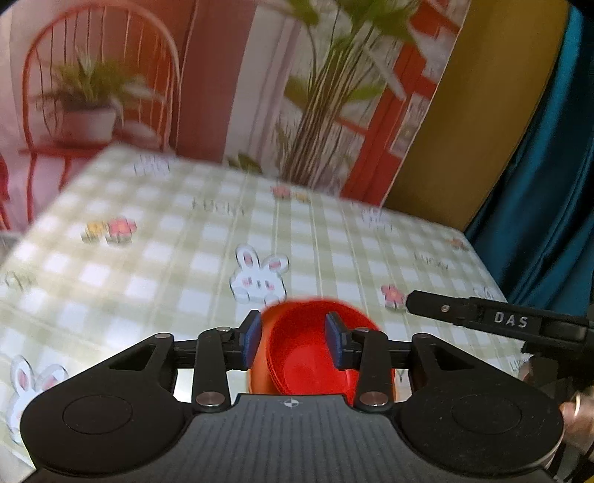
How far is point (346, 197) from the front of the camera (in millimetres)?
646

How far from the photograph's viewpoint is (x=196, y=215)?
407mm

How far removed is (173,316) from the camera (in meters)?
0.276

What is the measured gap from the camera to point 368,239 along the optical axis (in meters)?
0.498

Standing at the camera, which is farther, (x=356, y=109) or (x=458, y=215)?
(x=458, y=215)

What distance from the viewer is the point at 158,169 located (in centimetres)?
47.1

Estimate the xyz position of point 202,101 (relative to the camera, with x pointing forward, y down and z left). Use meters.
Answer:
(0.475, -0.300, 0.174)

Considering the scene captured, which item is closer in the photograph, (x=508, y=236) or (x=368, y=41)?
(x=368, y=41)

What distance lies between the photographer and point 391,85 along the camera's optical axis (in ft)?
1.497

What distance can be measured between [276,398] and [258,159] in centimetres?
58.4

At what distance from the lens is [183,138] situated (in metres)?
0.539

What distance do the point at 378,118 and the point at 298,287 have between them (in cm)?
39.6

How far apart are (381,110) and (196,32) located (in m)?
0.395

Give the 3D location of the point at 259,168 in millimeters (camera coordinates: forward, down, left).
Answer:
(606, -189, 69)

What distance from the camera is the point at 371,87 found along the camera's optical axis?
46.1 centimetres

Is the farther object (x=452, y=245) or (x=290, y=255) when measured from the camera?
(x=452, y=245)

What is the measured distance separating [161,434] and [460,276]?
0.604 m
